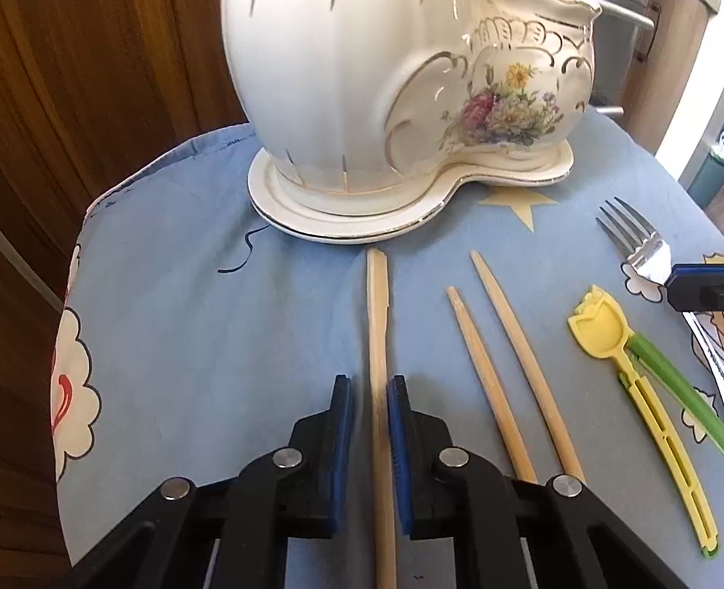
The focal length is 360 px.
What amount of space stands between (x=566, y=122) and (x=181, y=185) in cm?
20.3

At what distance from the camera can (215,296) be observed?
0.143m

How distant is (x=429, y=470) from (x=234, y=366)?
0.271 feet

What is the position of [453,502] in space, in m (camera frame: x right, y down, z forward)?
(0.019, 0.043, 0.065)

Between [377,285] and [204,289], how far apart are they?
73 mm

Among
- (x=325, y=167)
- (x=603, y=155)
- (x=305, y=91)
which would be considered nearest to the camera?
(x=305, y=91)

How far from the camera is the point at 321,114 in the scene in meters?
0.102

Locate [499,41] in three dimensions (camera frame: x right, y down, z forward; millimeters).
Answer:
(50, -95, 104)

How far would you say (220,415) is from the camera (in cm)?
11.7

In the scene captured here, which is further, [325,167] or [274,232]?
[274,232]

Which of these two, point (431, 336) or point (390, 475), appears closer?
point (390, 475)

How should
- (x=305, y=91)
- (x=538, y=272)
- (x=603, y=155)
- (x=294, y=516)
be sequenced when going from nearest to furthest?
(x=294, y=516) < (x=305, y=91) < (x=538, y=272) < (x=603, y=155)

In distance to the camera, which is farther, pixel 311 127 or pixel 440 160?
pixel 440 160

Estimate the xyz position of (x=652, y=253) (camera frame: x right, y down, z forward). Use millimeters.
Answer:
(156, -23, 150)

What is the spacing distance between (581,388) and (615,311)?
4.0 cm

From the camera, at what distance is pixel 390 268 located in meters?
0.155

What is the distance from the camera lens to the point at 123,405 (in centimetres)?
11.8

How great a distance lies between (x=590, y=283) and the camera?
0.153 meters

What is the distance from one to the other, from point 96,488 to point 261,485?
0.314ft

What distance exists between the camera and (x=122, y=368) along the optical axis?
0.413ft

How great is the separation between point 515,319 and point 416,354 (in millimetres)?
45

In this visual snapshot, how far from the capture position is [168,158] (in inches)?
7.67

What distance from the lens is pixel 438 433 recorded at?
8.8cm
